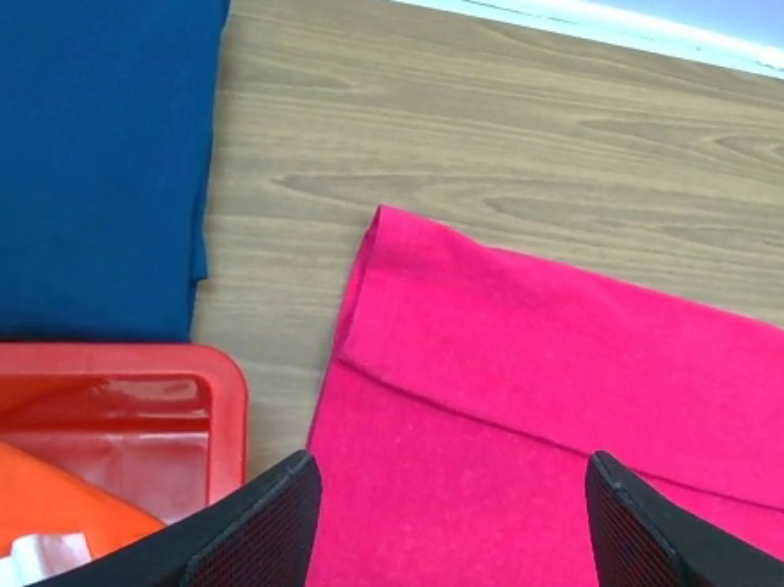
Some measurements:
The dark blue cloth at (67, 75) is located 332 mm from the end effector's fingertips.
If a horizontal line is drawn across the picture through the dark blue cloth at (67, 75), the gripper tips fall below it.
